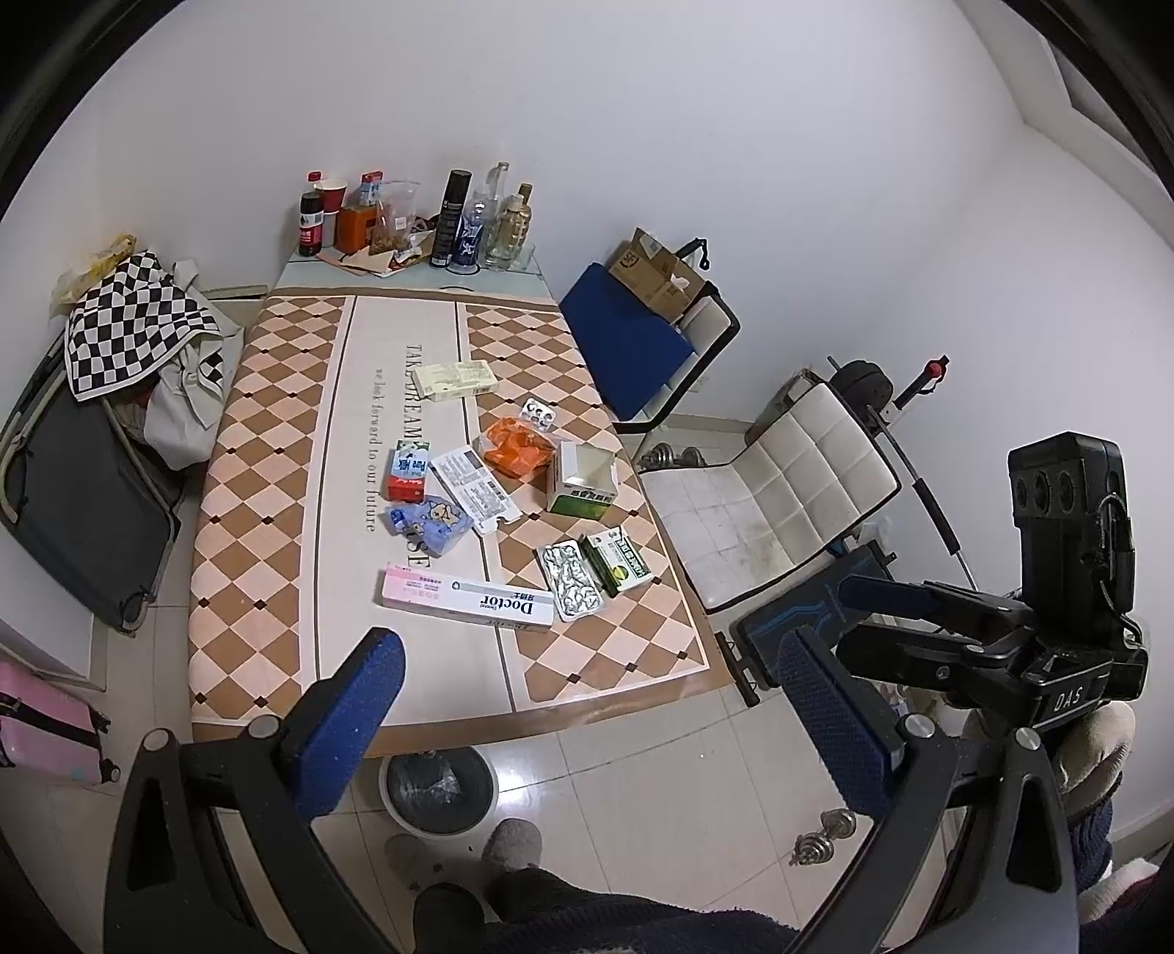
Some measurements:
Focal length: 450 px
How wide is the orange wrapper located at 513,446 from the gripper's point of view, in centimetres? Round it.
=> 11 centimetres
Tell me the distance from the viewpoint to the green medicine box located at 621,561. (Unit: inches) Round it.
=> 26 inches
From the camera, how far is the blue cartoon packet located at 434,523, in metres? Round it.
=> 0.57 metres
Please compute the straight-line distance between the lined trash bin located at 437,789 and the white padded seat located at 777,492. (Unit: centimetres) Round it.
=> 127 centimetres
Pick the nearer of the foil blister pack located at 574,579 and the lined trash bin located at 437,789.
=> the foil blister pack
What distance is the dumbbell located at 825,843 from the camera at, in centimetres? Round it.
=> 106 centimetres
